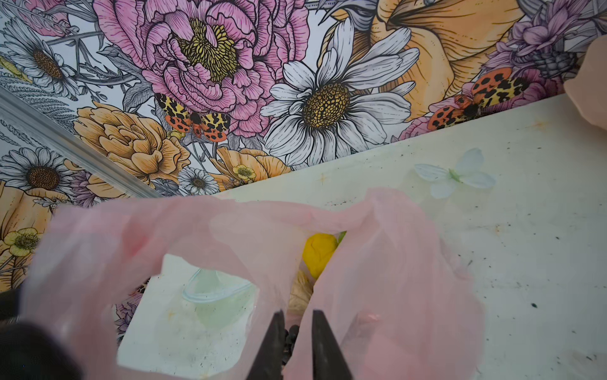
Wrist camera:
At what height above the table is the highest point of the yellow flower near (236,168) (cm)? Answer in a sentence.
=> Measured up from the table, the highest point of the yellow flower near (236,168) is at 10.1 cm.
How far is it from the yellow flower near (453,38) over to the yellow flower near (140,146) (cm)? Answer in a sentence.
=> As the crow flies, the yellow flower near (453,38) to the yellow flower near (140,146) is 70.2 cm.
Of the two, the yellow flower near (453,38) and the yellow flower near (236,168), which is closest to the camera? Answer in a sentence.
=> In this photo, of the yellow flower near (453,38) and the yellow flower near (236,168), the one closer to the camera is the yellow flower near (453,38).
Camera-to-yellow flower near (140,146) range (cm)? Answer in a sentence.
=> The range from the camera to the yellow flower near (140,146) is 56.3 cm.
